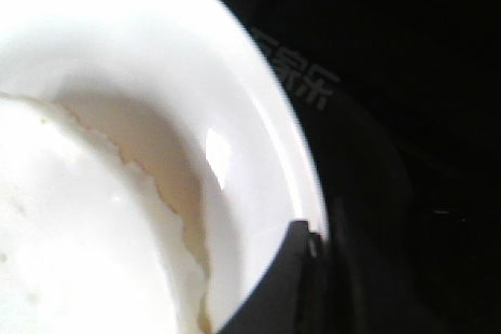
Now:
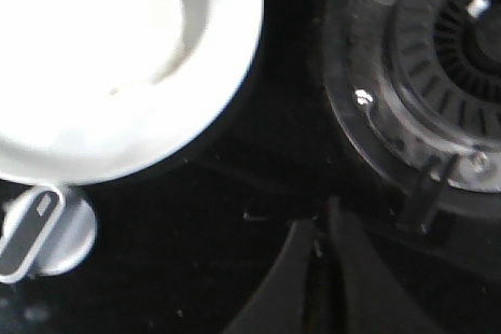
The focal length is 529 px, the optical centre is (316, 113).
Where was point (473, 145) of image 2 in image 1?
out of view
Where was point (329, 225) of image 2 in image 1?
on the gripper
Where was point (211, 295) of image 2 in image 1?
out of view
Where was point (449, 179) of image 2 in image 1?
out of view
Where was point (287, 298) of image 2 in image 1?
on the gripper
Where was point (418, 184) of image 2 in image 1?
out of view
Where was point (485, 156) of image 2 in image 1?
out of view
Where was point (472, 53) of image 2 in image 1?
out of view
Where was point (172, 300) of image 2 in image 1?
out of view
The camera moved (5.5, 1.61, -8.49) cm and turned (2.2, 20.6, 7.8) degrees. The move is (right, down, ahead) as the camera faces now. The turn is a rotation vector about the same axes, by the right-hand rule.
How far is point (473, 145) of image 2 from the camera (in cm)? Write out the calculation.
Same point in image 1: out of view, so can't triangulate
Estimated depth ≈ 26.7 cm
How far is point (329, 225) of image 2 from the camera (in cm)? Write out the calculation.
Same point in image 1: it moves with the camera, so can't triangulate
Estimated depth ≈ 11.0 cm
